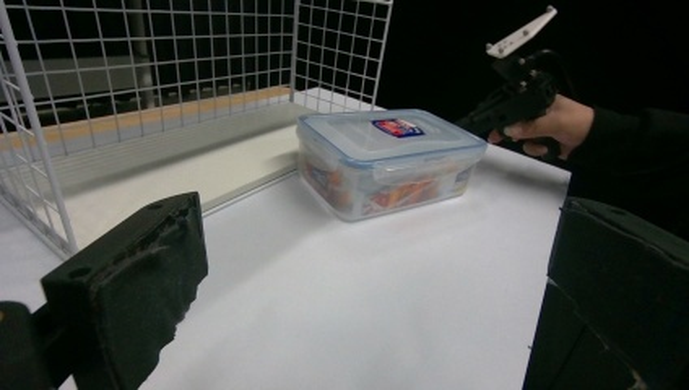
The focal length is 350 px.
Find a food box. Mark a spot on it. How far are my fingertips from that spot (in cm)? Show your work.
Where the fingertips would meet: at (374, 218), depth ≈ 11.4 cm
Food box: at (387, 160), depth ≈ 32.0 cm
Forward = object depth - fingertip depth = 32.0 - 11.4 = 20.6 cm
Right of the fingertips ≈ 2.9 cm
Down from the fingertips ≈ -3.9 cm
Distance = sqrt(forward^2 + right^2 + down^2) = sqrt(20.6^2 + 2.9^2 + (-3.9)^2) = 21.2 cm
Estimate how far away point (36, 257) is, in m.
0.250
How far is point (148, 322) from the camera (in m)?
0.067
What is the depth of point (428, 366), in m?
0.218
